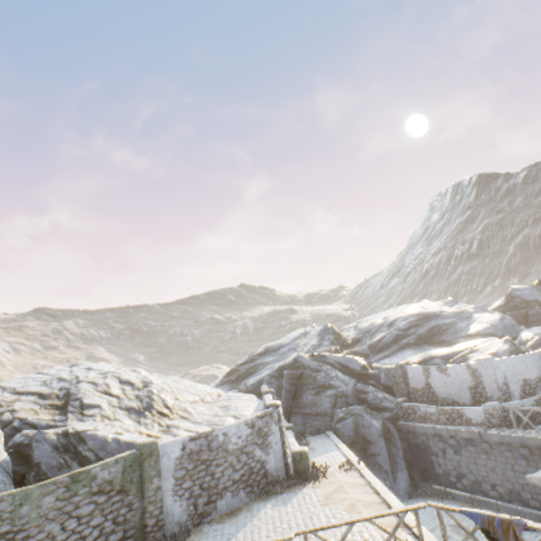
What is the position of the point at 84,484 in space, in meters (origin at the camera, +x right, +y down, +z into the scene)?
(-5.90, 6.74, 14.53)

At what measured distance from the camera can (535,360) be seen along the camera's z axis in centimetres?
2293

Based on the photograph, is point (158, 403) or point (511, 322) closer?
point (158, 403)

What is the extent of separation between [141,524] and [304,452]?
695 centimetres

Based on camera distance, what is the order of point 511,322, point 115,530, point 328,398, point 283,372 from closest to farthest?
point 115,530
point 328,398
point 283,372
point 511,322

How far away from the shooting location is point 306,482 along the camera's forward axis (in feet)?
61.6

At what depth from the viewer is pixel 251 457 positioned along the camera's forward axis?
60.1 ft

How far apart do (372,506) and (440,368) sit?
38.2ft

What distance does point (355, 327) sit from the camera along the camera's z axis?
43863 millimetres

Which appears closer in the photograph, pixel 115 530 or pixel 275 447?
pixel 115 530

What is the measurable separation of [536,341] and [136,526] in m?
30.8

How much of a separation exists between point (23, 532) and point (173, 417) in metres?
10.9

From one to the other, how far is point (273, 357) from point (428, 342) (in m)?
13.4

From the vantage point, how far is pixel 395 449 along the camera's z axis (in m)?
25.1

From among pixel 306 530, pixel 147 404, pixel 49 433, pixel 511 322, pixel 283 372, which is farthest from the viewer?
pixel 511 322

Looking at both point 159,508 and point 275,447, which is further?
point 275,447

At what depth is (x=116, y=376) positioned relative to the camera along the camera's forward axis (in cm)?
2658

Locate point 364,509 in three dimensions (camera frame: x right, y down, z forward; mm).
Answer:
(3226, 7908, 14977)

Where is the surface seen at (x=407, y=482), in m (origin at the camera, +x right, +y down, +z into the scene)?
(7.53, 11.34, 23.94)

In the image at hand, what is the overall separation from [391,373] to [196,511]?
1650 centimetres

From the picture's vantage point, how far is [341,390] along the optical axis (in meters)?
27.6

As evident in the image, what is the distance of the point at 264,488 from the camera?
18385mm

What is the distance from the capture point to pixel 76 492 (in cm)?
1436
